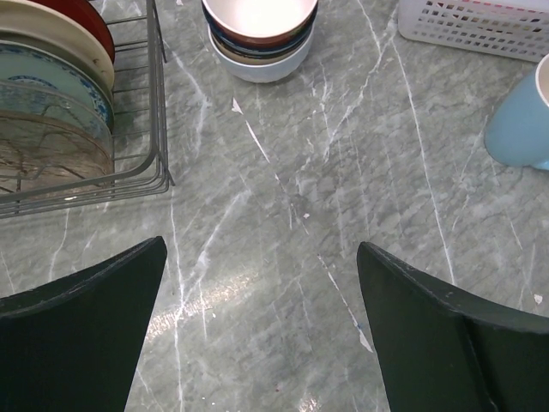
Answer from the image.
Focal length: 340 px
**Question:** In the image, does the white plastic bin at (x=502, y=27) appear up or down from the rack at (x=140, y=145)?
**Answer:** up

**Question:** With respect to the picture, does the light blue mug at (x=517, y=132) head down or up to reach the white plastic bin at (x=502, y=27)?
**Answer:** up

**Question:** Along the horizontal axis of the image, is the rack at (x=140, y=145) left or right of the white plastic bin at (x=502, y=27)?
**Answer:** left

**Question:** In the photo, is the rack at (x=140, y=145) further right or further left than the light blue mug at (x=517, y=132)?
**Answer:** left

